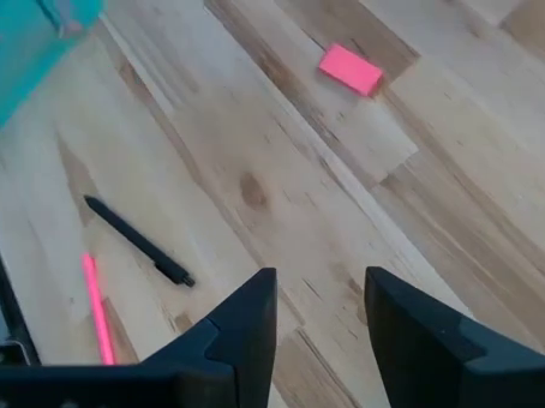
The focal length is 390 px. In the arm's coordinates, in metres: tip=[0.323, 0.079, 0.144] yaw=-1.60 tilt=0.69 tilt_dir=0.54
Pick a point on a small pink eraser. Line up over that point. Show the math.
Small pink eraser: at (341, 65)
Going straight down, the gripper lands at: (403, 291)
Error right in the image ~ -0.034 m
Error up in the image ~ 0.161 m
Image right, in the arm's axes = (cos(yaw), sin(yaw)) = (cos(-1.60), sin(-1.60)) = (-0.029, -1.000)
Image up, in the arm's axes = (-sin(yaw), cos(yaw)) = (1.000, -0.029)
Move = error right * image right + error up * image up = -0.034 * (-0.029, -1.000) + 0.161 * (1.000, -0.029) = (0.162, 0.029) m
New position = tip + move = (0.323, 0.079) + (0.162, 0.029) = (0.485, 0.108) m
Length of the move = sqrt(0.162**2 + 0.029**2) = 0.165 m
Lined up to begin with (within 0.02 m)? 0.165 >= 0.02, so no
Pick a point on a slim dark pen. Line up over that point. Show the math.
Slim dark pen: at (173, 270)
Going straight down, the gripper lands at: (403, 291)
Error right in the image ~ -0.171 m
Error up in the image ~ 0.016 m
Image right, in the arm's axes = (cos(yaw), sin(yaw)) = (cos(-1.60), sin(-1.60)) = (-0.029, -1.000)
Image up, in the arm's axes = (-sin(yaw), cos(yaw)) = (1.000, -0.029)
Move = error right * image right + error up * image up = -0.171 * (-0.029, -1.000) + 0.016 * (1.000, -0.029) = (0.021, 0.171) m
New position = tip + move = (0.323, 0.079) + (0.021, 0.171) = (0.344, 0.250) m
Length of the move = sqrt(0.021**2 + 0.171**2) = 0.172 m
Lined up to begin with (within 0.02 m)? 0.172 >= 0.02, so no
